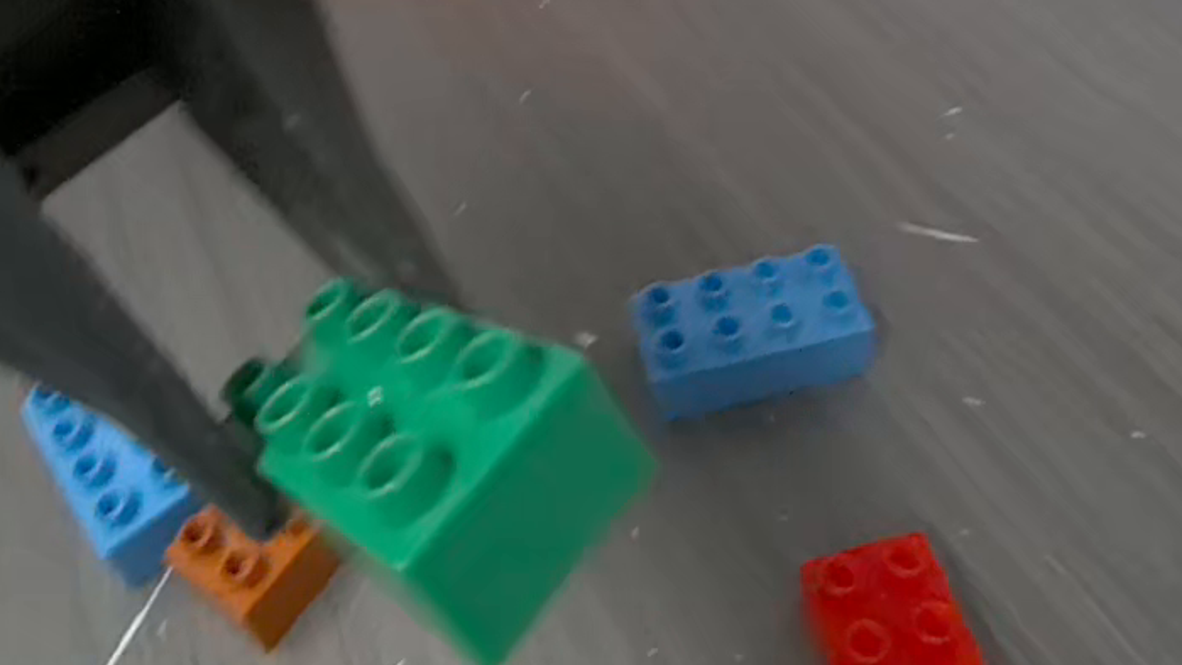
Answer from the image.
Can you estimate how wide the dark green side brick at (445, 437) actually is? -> 3.1 centimetres
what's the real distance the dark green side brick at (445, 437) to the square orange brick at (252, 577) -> 17.3 centimetres
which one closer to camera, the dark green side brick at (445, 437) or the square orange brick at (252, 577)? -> the dark green side brick
